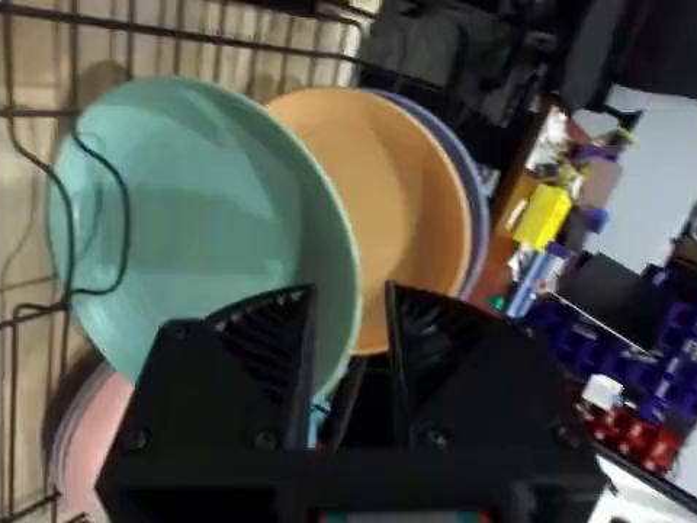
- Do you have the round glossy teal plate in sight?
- yes
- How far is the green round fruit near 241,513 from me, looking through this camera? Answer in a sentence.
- There isn't a green round fruit in this view.
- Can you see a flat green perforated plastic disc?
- no
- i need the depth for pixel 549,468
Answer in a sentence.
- In this image, the depth of pixel 549,468 is roughly 0.11 m.
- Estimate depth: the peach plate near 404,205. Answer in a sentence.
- Looking through the camera, the peach plate near 404,205 is about 0.33 m away.
